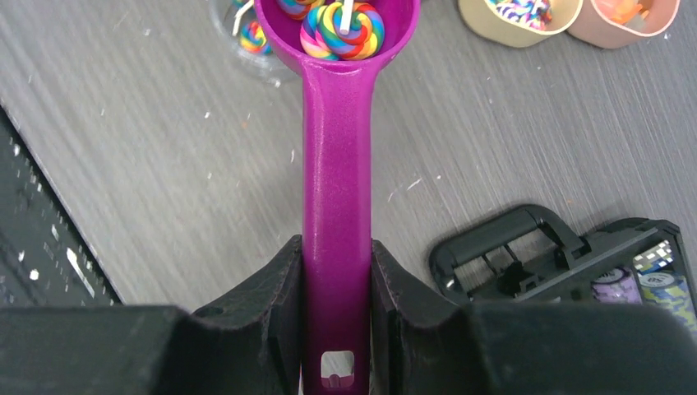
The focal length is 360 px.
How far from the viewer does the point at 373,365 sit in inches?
4.14

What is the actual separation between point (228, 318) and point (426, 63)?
31.6 cm

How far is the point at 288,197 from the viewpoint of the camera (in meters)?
0.309

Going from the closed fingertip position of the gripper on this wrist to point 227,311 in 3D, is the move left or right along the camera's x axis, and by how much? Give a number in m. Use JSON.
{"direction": "left", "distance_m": 0.021}

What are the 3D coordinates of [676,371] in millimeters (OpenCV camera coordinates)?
(29, 15, 31)

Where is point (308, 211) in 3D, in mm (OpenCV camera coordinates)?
(-11, 3, 111)

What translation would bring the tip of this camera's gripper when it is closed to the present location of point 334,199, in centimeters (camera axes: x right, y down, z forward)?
(0.0, -1.9, -3.9)

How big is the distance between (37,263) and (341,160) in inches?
11.47

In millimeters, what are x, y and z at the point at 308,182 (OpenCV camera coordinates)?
(-11, -6, 112)

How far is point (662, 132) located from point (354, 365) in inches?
18.15

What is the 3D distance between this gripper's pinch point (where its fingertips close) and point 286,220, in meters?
0.167

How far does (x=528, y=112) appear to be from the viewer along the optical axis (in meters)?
0.352

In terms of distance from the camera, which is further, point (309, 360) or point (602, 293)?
point (602, 293)

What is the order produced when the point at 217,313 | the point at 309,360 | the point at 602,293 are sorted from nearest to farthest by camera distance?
1. the point at 217,313
2. the point at 309,360
3. the point at 602,293

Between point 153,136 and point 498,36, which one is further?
point 498,36

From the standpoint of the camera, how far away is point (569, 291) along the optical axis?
12.14 inches

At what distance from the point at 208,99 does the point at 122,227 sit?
0.125 m

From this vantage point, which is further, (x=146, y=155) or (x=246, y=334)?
(x=146, y=155)

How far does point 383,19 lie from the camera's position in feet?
0.434

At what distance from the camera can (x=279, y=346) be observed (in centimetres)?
7.3

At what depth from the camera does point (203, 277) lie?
0.976 ft

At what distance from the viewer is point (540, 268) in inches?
12.64

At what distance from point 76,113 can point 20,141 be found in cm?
4.4

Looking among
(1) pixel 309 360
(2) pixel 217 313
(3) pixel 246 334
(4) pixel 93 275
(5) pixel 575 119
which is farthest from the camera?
(5) pixel 575 119

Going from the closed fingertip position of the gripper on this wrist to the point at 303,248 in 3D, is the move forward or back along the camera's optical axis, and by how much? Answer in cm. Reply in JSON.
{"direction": "back", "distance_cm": 3.7}

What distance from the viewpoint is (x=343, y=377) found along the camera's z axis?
108mm
